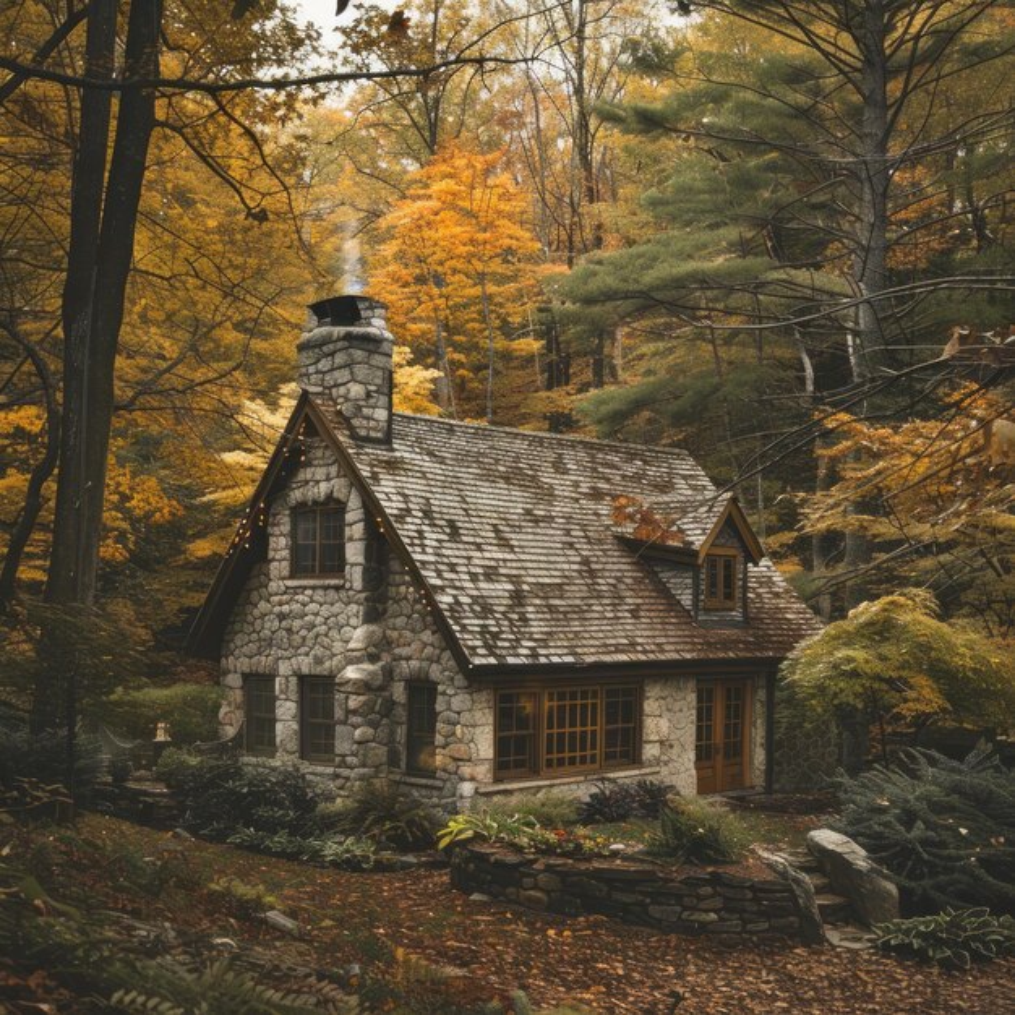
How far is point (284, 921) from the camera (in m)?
8.016
